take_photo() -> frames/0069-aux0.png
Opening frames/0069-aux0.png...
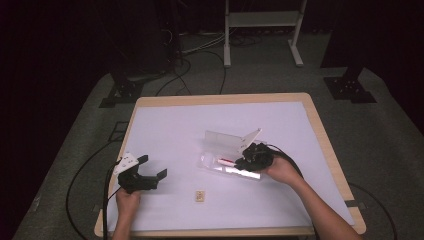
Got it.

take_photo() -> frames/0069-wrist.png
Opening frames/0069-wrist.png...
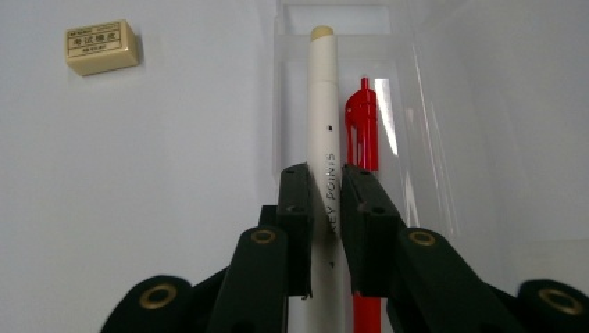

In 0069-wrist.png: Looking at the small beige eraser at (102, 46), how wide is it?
approx. 2.4 cm
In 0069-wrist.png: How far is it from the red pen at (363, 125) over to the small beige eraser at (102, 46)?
approx. 14.3 cm
